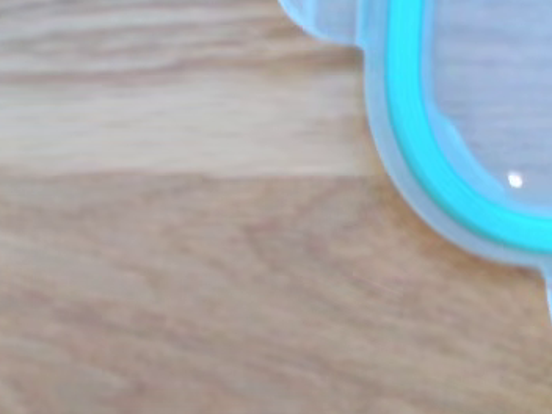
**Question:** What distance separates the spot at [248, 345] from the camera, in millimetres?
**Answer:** 185 mm.

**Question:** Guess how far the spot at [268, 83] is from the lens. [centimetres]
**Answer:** 18.6 cm.

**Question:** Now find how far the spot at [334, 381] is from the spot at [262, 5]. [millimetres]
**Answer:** 76 mm.

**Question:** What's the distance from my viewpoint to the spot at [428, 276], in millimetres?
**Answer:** 194 mm.

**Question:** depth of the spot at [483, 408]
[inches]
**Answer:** 7.7 in.

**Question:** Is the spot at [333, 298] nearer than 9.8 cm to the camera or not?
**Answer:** No.

